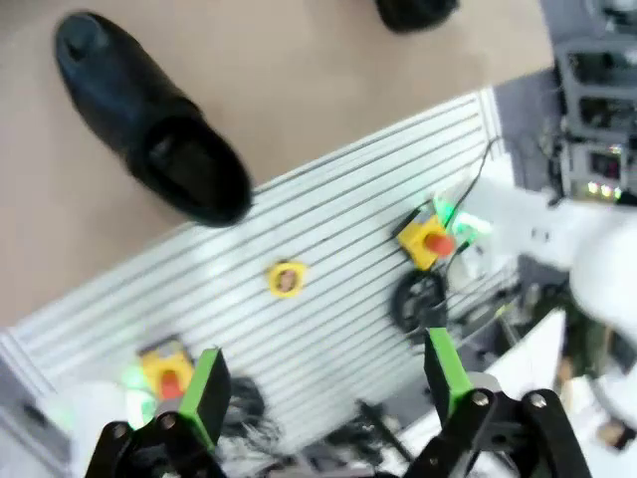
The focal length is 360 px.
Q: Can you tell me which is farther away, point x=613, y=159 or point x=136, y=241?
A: point x=613, y=159
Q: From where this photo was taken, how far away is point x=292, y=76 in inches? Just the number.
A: 14.6
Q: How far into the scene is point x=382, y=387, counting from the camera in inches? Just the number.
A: 30.9
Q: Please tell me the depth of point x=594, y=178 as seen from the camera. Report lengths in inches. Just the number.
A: 79.0
